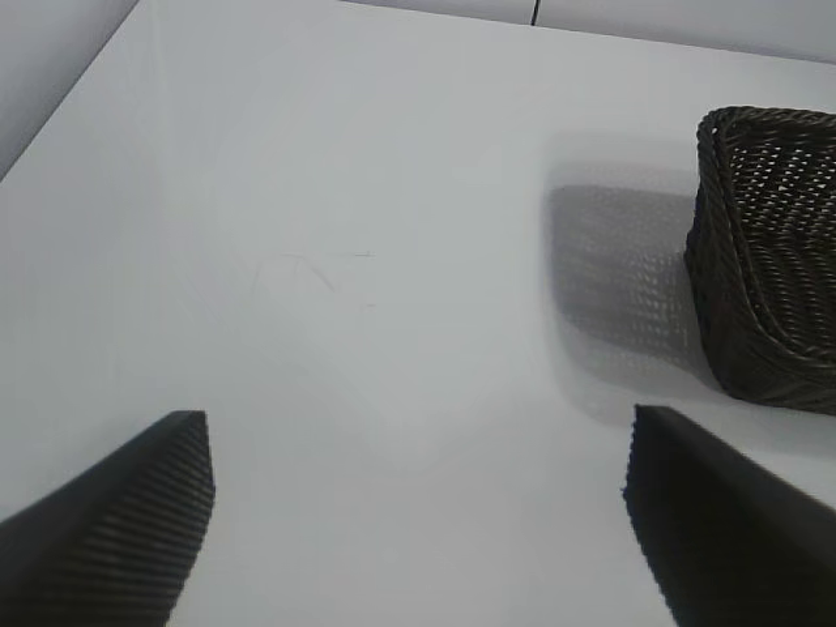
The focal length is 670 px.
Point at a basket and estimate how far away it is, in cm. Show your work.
Location: (771, 261)
Edge pixels: (760, 107), (760, 404)
Size in pixels = 404 − 107 = 297 px
Physical size ≈ 19.5 cm
Distance = focal length × physical size ÷ size in pixels = 670 × 19.5 ÷ 297 = 44.0 cm
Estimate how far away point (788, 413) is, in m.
0.409
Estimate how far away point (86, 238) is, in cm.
44.1
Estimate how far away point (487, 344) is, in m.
0.421
